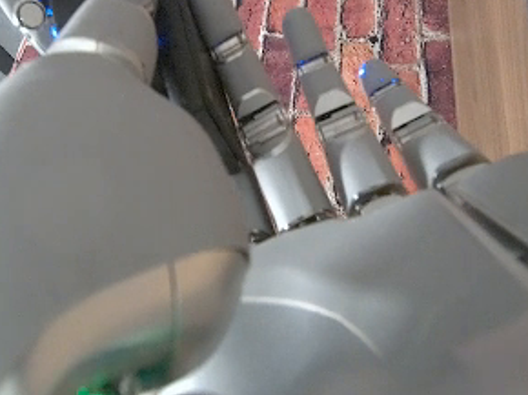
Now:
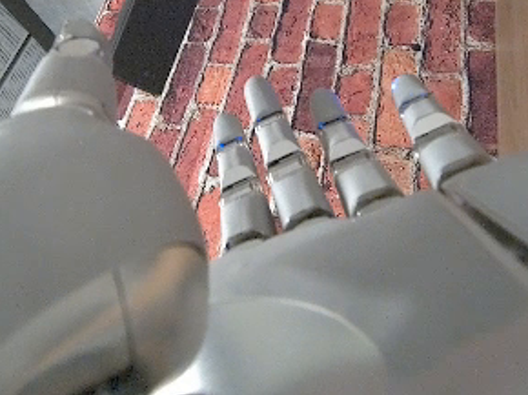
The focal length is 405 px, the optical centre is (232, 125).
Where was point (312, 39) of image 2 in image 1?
[269, 33]
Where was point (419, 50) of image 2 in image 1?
[377, 41]
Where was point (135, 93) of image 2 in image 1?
hidden
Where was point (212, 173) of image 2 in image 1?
hidden
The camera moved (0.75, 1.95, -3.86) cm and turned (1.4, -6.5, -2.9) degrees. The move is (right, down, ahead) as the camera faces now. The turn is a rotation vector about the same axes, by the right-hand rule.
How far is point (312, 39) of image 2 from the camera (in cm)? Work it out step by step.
Match in image 1: (269, 33)
Lens distortion: small, but non-square pixels can throw off triangulation
Depth by eye ≈ 78.9 cm
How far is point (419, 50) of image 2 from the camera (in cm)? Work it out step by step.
Match in image 1: (377, 41)
Lens distortion: small, but non-square pixels can throw off triangulation
Depth by eye ≈ 71.0 cm
